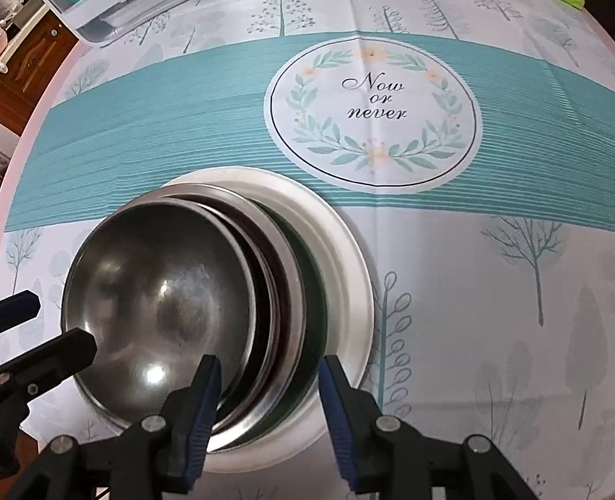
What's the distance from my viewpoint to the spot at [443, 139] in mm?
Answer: 240 mm
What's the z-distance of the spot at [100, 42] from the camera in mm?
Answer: 373 mm
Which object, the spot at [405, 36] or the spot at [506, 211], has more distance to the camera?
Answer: the spot at [405, 36]
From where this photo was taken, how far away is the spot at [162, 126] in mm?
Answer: 286 mm
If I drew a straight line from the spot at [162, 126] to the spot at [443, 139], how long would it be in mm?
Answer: 269 mm
